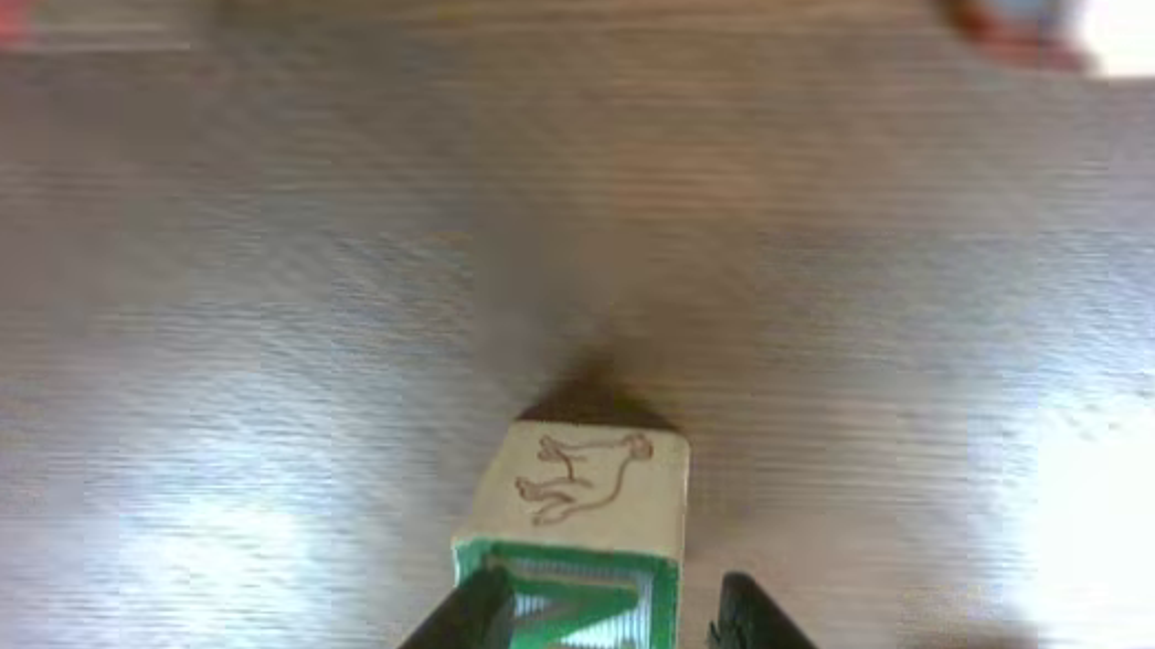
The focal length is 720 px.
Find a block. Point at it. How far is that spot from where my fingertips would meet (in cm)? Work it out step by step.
Where the fingertips would meet: at (606, 607), depth: about 9.5 cm
Block: at (581, 493), depth: about 10.0 cm
Forward = object depth - fingertip depth = 10.0 - 9.5 = 0.5 cm
Right of the fingertips: about -0.3 cm
Down from the fingertips: about -1.4 cm
Straight-line distance = sqrt(forward^2 + right^2 + down^2) = sqrt(0.5^2 + (-0.3)^2 + (-1.4)^2) = 1.5 cm
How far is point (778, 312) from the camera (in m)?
0.105
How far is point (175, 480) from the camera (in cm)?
13.4
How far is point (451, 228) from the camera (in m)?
0.107
